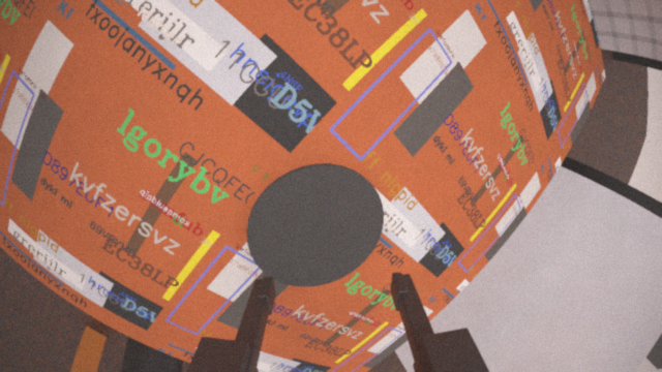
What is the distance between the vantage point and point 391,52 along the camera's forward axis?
143 mm

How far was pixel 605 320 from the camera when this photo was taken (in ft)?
0.890

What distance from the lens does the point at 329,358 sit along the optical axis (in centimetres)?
24.0

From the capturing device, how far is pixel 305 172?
0.497 ft

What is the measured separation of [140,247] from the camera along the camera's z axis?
140 mm

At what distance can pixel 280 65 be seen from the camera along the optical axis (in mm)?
129

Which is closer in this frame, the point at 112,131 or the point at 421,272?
the point at 112,131

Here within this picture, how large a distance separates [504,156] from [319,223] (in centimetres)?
17.0

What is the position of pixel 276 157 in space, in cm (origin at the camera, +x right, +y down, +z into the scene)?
(-3.0, -1.6, 14.7)

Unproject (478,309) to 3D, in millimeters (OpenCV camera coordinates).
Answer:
(321, 269, 494)

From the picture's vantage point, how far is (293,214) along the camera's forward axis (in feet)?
0.523

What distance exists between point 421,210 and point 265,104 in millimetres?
132

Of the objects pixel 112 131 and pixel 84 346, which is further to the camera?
pixel 84 346

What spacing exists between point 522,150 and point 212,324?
1.011 ft

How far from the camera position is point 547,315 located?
0.372 meters

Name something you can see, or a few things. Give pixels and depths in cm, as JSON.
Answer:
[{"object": "coaster", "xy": [314, 224], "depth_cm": 16.7}]

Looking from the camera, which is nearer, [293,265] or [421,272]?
[293,265]

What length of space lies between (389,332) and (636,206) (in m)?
0.597
